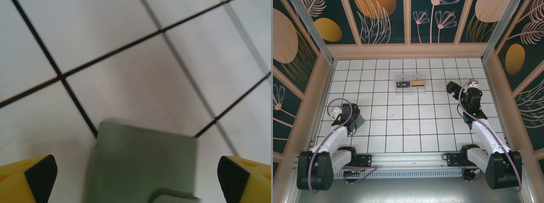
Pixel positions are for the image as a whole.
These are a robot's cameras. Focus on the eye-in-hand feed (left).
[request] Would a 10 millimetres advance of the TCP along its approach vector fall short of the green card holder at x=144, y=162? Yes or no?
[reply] Yes.
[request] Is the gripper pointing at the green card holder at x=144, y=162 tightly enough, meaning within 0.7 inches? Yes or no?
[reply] No.
